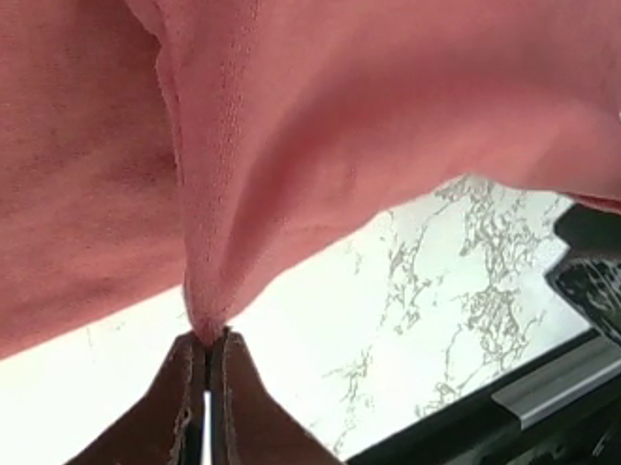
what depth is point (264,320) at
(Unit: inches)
About 9.3 in.
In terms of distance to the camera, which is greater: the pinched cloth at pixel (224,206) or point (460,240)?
Point (460,240).
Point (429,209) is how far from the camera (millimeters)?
About 263 mm.
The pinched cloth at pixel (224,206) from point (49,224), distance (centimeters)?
About 5.5 cm.
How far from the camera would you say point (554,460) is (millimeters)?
About 406 mm.
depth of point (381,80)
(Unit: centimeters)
About 18.7 cm.
